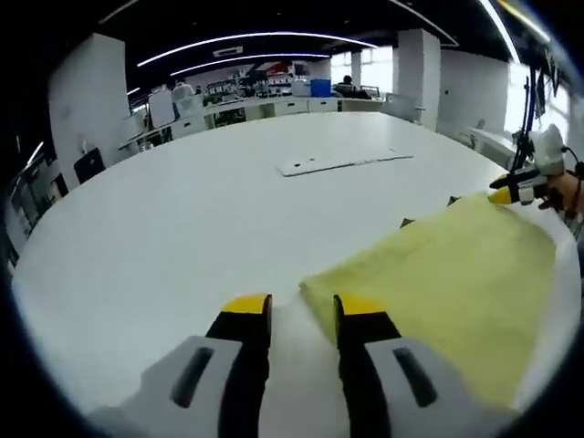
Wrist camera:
**Which is further into the scene, the template at (407, 222) or the yellow garment at (447, 274)? Use a full sentence.**
Comparing the yellow garment at (447, 274) and the template at (407, 222), the more distant object is the template.

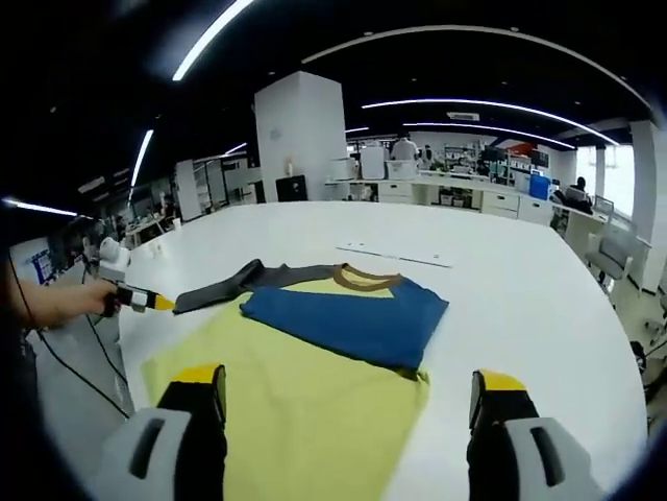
**Which is further into the scene, the brown collar at (366, 277) or the thin white strip at (396, 255)? Use a full sentence.**
Comparing the thin white strip at (396, 255) and the brown collar at (366, 277), the more distant object is the thin white strip.

